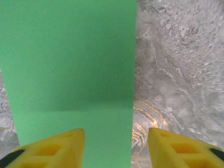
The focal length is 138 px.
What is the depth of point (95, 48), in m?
0.103
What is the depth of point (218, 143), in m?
0.136
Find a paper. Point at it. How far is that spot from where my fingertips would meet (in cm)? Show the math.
Where the fingertips would meet: at (115, 135), depth ≈ 9.3 cm
Paper: at (70, 70), depth ≈ 10.6 cm
Ahead = object depth − fingertip depth = 10.6 − 9.3 = 1.3 cm
Right of the fingertips ≈ -3.5 cm
Down from the fingertips ≈ -4.6 cm
Straight-line distance = √(ahead² + right² + down²) = √(1.3² + (-3.5)² + (-4.6)²) = 5.9 cm
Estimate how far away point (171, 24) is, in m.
0.102
